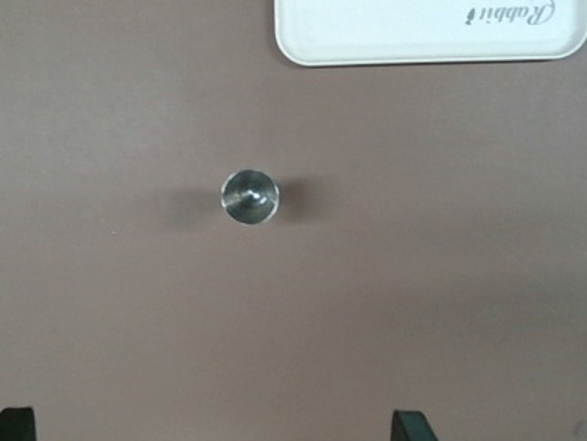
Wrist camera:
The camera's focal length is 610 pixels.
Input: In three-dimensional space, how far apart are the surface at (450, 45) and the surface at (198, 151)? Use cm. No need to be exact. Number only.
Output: 28
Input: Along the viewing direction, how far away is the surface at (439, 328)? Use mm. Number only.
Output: 645
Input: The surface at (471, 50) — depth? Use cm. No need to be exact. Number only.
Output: 62
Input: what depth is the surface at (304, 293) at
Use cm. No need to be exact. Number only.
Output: 63
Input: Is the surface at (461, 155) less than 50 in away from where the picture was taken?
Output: Yes.
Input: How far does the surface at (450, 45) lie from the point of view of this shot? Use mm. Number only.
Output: 614
